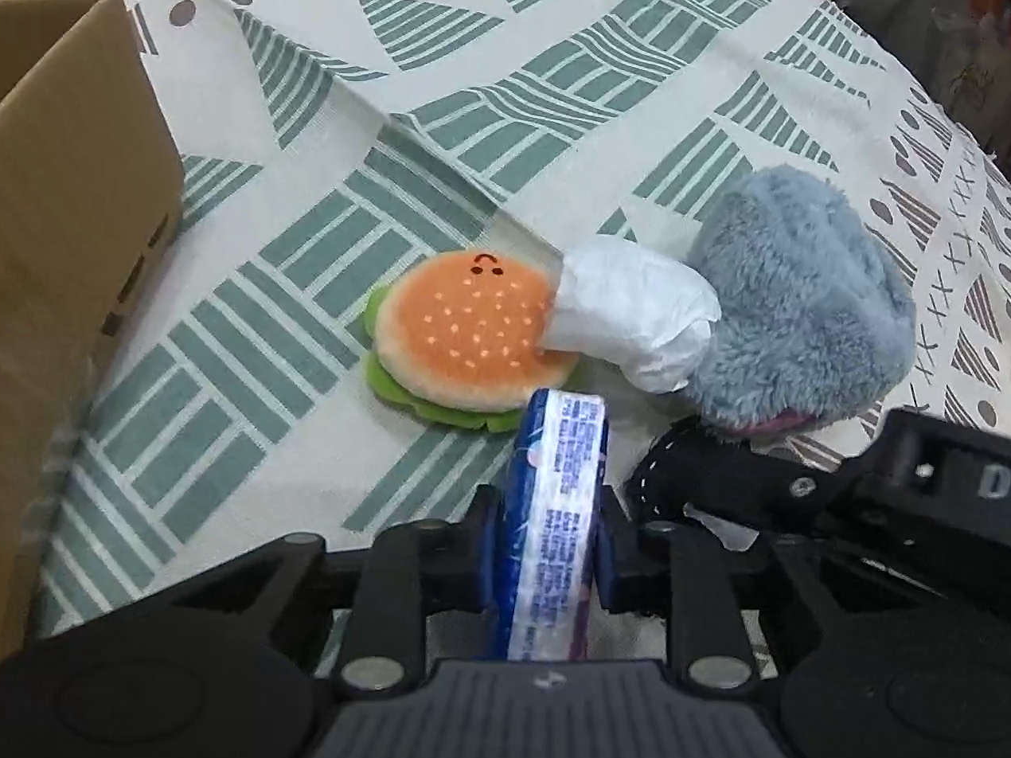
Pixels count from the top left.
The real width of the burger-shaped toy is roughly 48 mm.
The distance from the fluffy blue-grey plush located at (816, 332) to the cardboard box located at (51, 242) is 197 mm.
